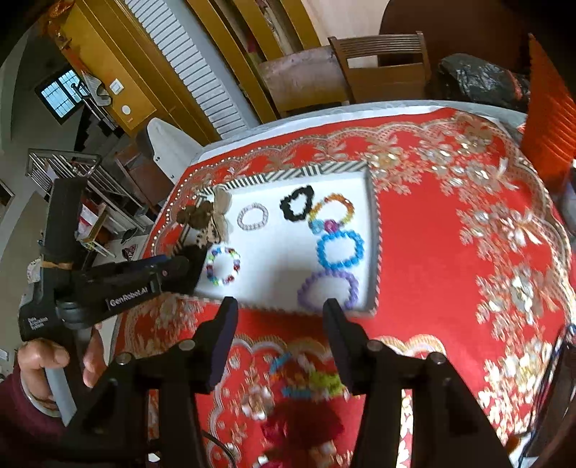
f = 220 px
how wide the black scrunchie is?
5 cm.
